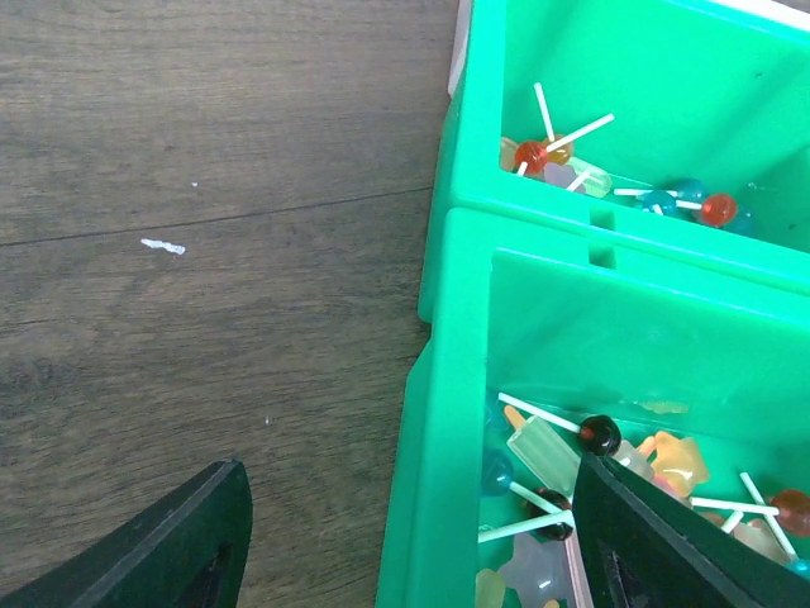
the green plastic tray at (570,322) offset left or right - Right by 3.9 centimeters.
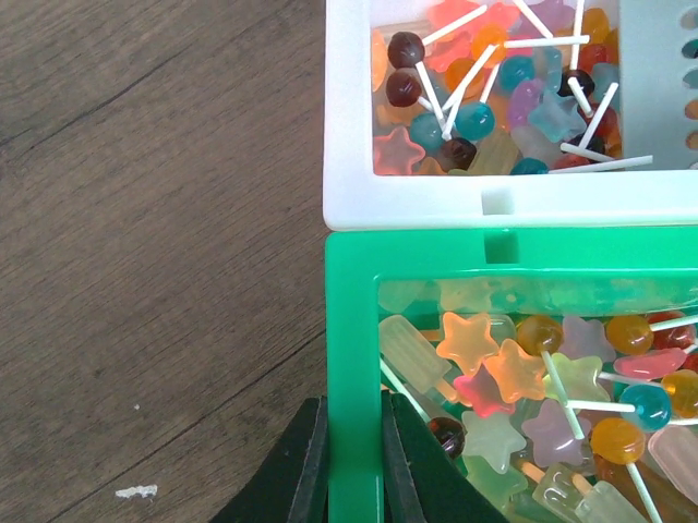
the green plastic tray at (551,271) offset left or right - Right by 3.8 centimeters.
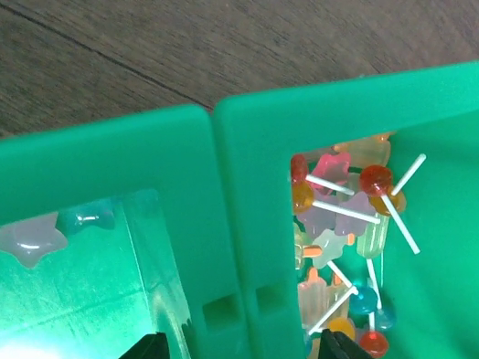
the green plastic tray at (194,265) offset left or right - Left by 0.9 centimeters.
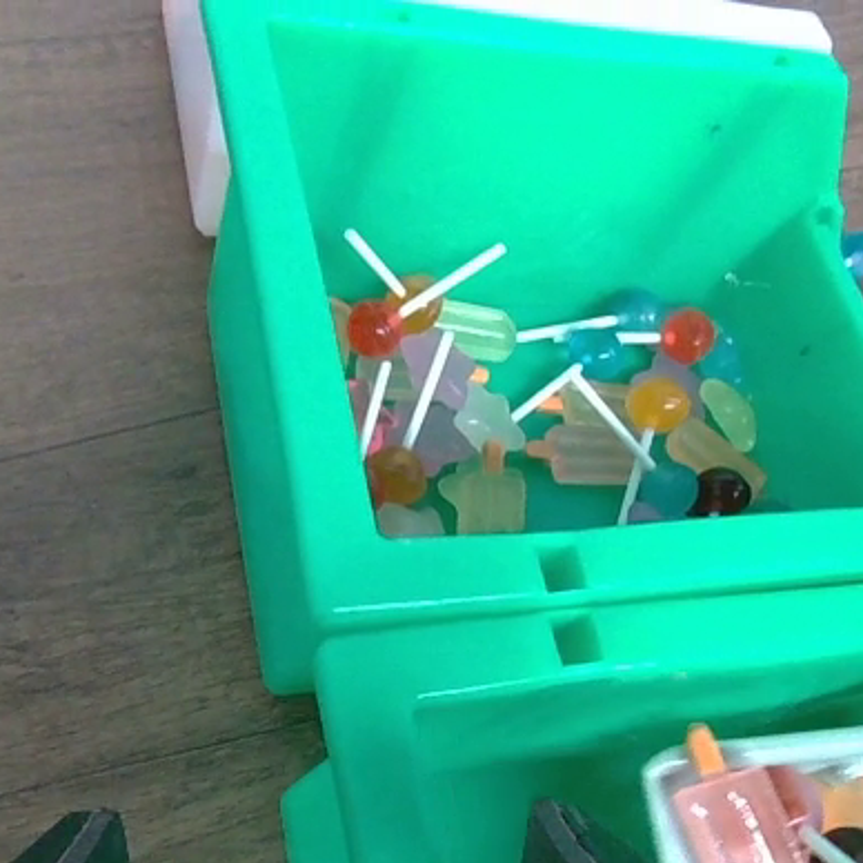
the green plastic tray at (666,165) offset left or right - Right by 7.8 centimeters.
